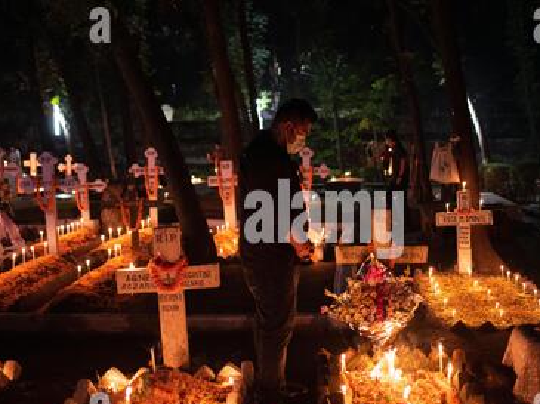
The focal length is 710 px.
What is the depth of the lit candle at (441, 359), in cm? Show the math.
Opposite edges: (441, 341), (441, 372)
Actual span ≈ 27.4 cm
Span in pixels = 372 − 341 = 31 px
Depth = focal length × actual span / span in pixels = 710 × 27.4 / 31 = 627.5 cm
